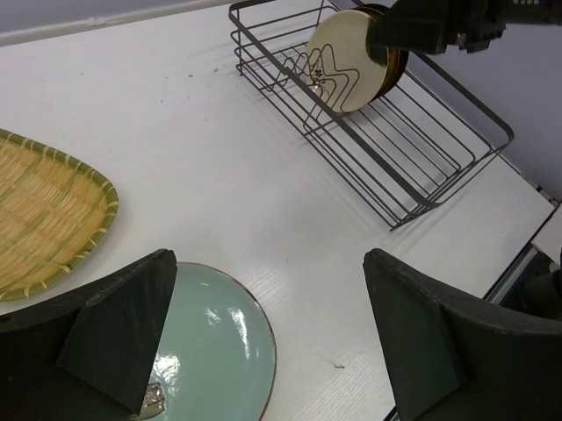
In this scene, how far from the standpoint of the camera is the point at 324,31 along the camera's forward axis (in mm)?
550

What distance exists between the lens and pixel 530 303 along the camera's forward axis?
1.564 ft

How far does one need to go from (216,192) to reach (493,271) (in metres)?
0.430

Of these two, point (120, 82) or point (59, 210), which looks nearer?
point (59, 210)

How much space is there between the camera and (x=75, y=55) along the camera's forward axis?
516 mm

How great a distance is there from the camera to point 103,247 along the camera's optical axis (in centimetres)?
38.7

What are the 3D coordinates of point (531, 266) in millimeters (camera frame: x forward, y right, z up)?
(537, 393, -80)

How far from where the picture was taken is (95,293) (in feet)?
0.306

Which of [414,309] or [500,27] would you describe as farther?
[500,27]

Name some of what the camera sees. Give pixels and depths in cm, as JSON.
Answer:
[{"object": "rack", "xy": [413, 158], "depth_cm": 59.5}, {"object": "ochre dark-rimmed plate", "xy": [397, 63], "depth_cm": 52.7}, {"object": "small cream round plate", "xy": [344, 60], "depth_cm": 54.6}]

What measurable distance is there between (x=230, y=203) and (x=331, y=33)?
0.322 m

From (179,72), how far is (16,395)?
0.571m

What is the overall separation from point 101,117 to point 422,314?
506 mm

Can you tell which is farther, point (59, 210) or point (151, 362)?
point (59, 210)

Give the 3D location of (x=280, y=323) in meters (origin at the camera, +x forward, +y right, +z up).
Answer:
(0.397, -0.003, -0.125)

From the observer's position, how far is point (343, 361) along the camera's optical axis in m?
0.394

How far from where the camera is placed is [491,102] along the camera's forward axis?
688 millimetres

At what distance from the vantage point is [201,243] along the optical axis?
1.376 ft
